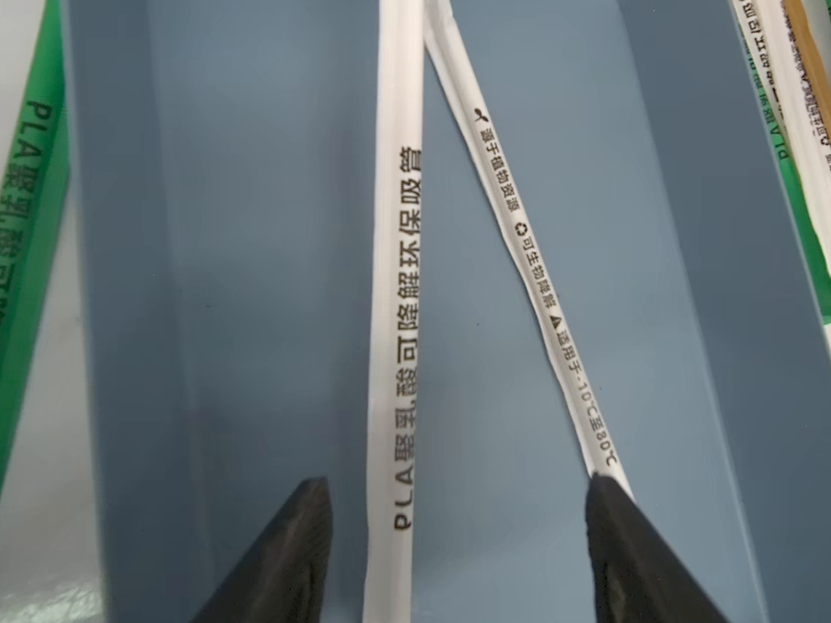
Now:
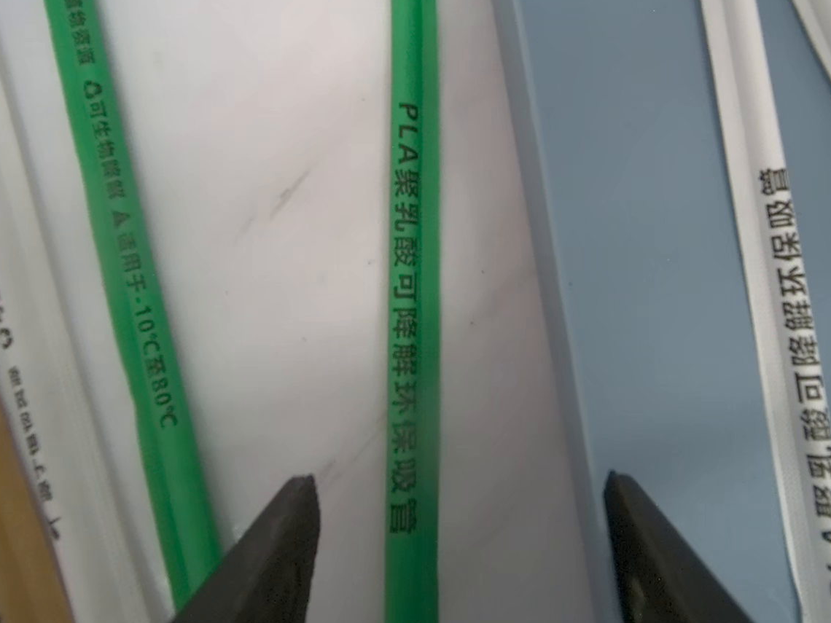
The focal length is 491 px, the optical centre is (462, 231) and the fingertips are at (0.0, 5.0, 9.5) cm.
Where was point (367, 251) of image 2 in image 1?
out of view
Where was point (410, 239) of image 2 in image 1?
[12, 231]
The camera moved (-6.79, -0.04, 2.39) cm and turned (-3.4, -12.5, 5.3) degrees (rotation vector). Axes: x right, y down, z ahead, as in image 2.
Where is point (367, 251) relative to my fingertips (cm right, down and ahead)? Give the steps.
Match in image 1: out of view, so can't triangulate
Depth ≈ 11.6 cm
Right of the camera = (x - centre x) × depth / focal length = (367 - 462) × 11.6 / 491 = -2.2 cm
Down from the camera = (y - centre y) × depth / focal length = (251 - 231) × 11.6 / 491 = 0.5 cm
Offset = (right, down, depth) - fingertips = (-2.2, 0.5, 11.6) - (0.0, 5.0, 9.5) = (-2.2, -4.5, 2.1) cm
Is that point where the fingertips would close? no
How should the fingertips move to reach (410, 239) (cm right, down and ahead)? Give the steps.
Match in image 1: (12, 231)
Lens distortion: small
Corrected for the turn = (12, 231) rotated by (3.4, 12.5, -5.3) degrees = (179, 235)
Parallax in x = 179 - 410 = -231 px
Pixels from centre = 179 - 462 = -283 px
Depth = (focal length × move right - pixels from centre × move ahead) / parallax = (491 × (-6.79) - (-283) × 2.39) / (-231) = (-3333.89 - (-676.37)) / (-231) = -2657.52 / (-231) = 11.5 cm
Right of the camera = (x - centre x) × depth / focal length = (410 - 462) × 11.5 / 491 = -1.2 cm
Down from the camera = (y - centre y) × depth / focal length = (239 - 231) × 11.5 / 491 = 0.2 cm
Offset = (right, down, depth) - fingertips = (-1.2, 0.2, 11.5) - (0.0, 5.0, 9.5) = (-1.2, -4.8, 2.0) cm
Is that point where the fingertips would close? no
